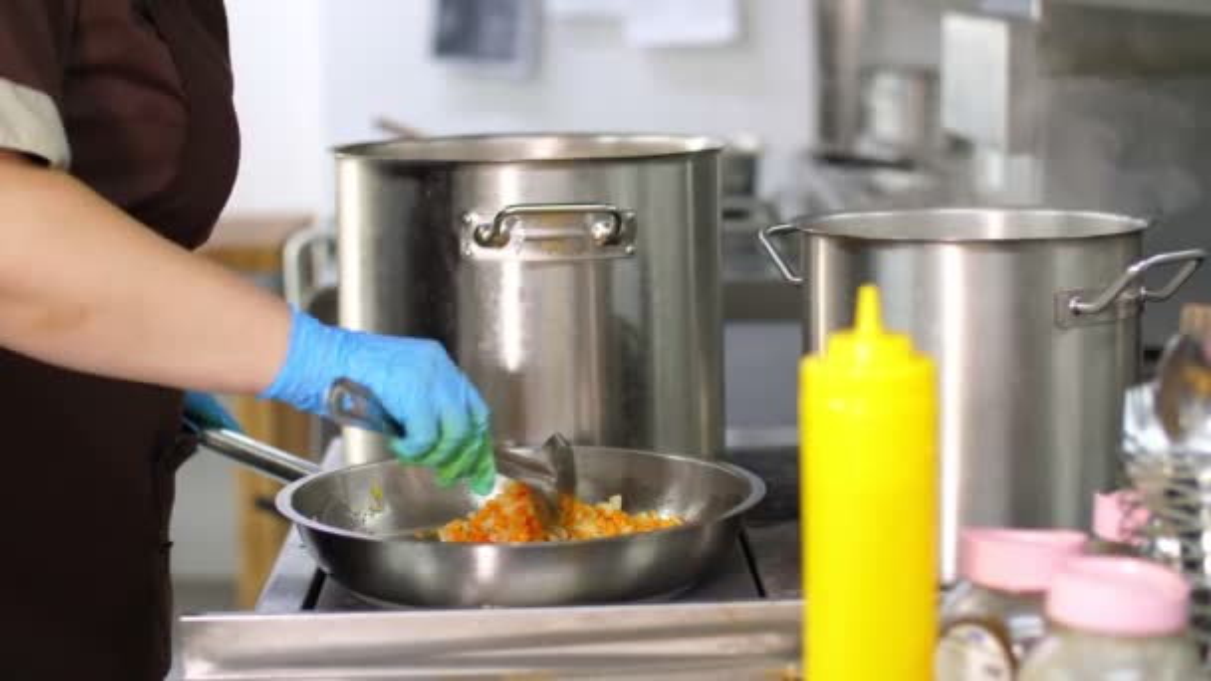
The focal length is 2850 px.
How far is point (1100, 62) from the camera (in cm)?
269.3
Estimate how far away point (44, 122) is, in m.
1.86
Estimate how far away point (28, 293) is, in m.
1.83
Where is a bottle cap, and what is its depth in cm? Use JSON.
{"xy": [1120, 598], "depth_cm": 145.6}
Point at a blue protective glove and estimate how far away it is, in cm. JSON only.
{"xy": [399, 391], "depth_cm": 188.6}
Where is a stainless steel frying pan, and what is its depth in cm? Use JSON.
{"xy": [504, 574], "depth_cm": 183.3}
